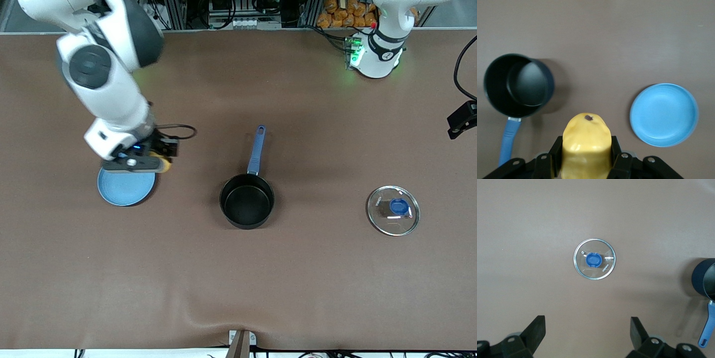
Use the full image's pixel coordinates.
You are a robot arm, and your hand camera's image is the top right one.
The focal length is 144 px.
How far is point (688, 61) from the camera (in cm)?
42.7
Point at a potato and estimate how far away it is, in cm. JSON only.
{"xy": [586, 147], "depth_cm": 11.0}
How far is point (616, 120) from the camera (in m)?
0.459
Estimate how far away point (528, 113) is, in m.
0.412
